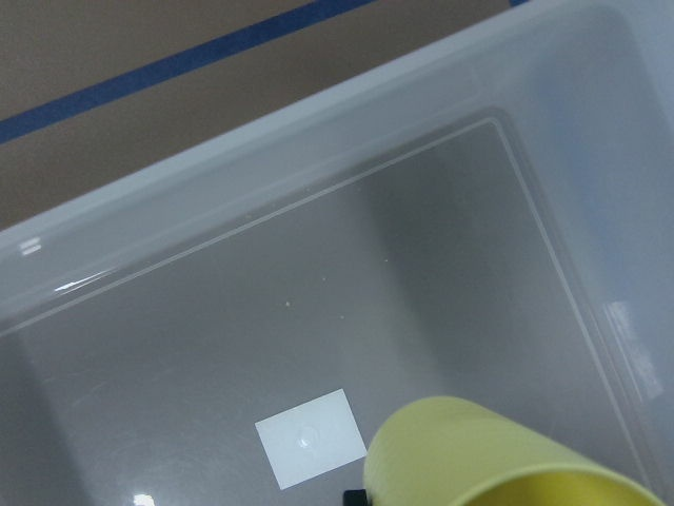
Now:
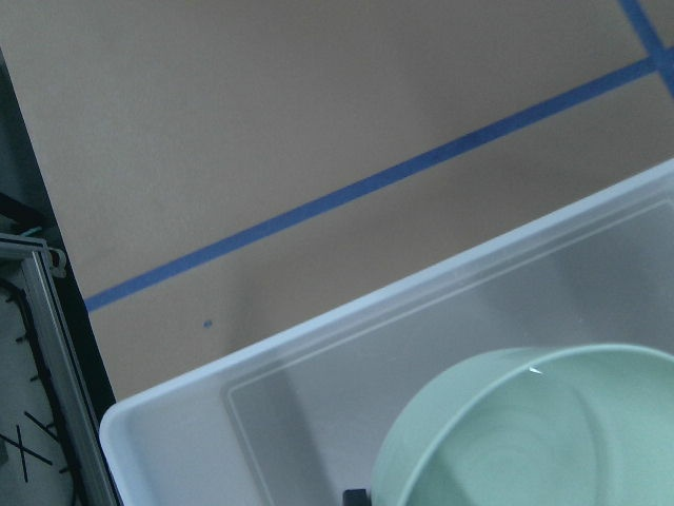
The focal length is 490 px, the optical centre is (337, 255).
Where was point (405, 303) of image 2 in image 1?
[180, 237]
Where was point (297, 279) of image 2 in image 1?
[34, 205]
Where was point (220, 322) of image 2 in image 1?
out of view
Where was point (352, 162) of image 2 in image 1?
[110, 48]
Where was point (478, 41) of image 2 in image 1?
out of view
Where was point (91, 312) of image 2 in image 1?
out of view
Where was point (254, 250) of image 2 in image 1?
out of view
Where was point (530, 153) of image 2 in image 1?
[339, 52]
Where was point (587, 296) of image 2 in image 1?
[396, 231]
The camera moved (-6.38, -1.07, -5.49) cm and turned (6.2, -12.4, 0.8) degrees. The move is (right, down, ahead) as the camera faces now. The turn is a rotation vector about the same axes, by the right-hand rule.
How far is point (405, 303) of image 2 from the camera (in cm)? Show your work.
In image 1: (180, 237)
Lens distortion: small
Corrected for the turn = (180, 237) rotated by (-6.2, 12.4, -0.8) degrees = (291, 291)
Parallax in x = 291 - 405 = -114 px
Pixels from centre = 291 - 337 = -46 px
Depth = (focal length · move right - pixels from centre · move ahead) / parallax = (490 · (-6.38) - (-46) · (-5.49)) / (-114) = (-3126.2 - 252.54) / (-114) = -3378.74 / (-114) = 29.6 cm
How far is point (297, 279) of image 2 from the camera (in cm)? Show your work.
In image 1: (34, 205)
Lens distortion: small
Corrected for the turn = (34, 205) rotated by (-6.2, 12.4, -0.8) degrees = (166, 264)
Parallax in x = 166 - 297 = -131 px
Pixels from centre = 166 - 337 = -171 px
Depth = (focal length · move right - pixels from centre · move ahead) / parallax = (490 · (-6.38) - (-171) · (-5.49)) / (-131) = (-3126.2 - 938.79) / (-131) = -4064.99 / (-131) = 31.0 cm
